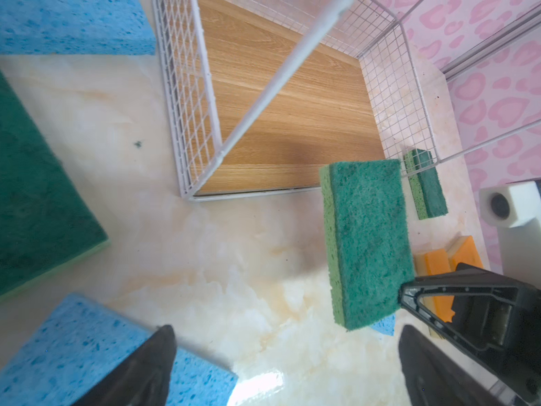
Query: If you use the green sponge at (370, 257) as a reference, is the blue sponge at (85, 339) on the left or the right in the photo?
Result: Left.
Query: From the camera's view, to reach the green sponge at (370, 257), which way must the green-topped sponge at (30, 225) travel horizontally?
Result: Right.
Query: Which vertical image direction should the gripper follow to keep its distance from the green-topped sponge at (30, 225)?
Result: Down.
